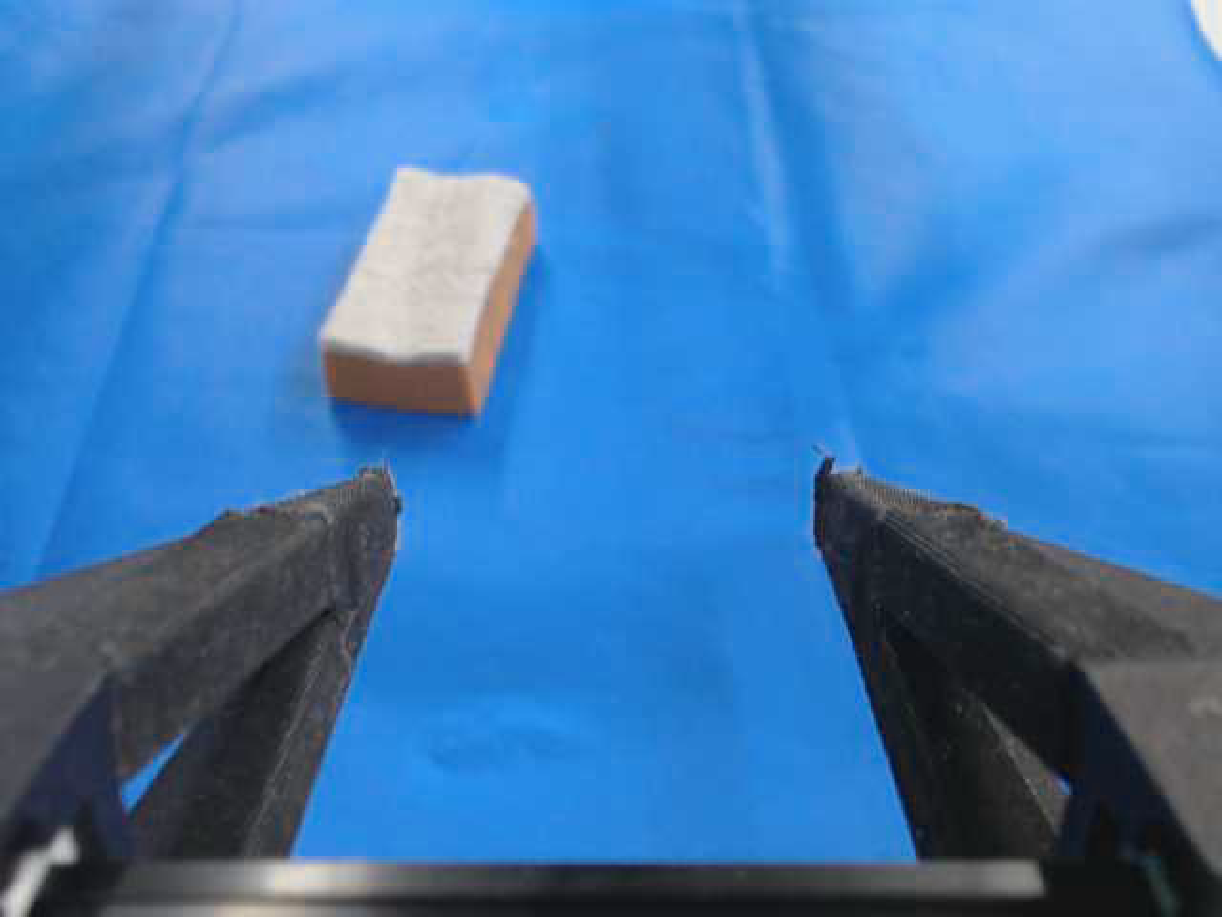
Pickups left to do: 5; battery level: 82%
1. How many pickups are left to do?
There are 5 pickups left to do.
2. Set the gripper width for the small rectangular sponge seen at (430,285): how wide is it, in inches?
Approximately 2.4 inches.
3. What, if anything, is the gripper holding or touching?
The gripper isn't holding or touching anything.
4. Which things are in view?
Sponge, blue sheet, black gripper fingers, white object at the corner
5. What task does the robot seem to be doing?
Reaching to pick up a sponge
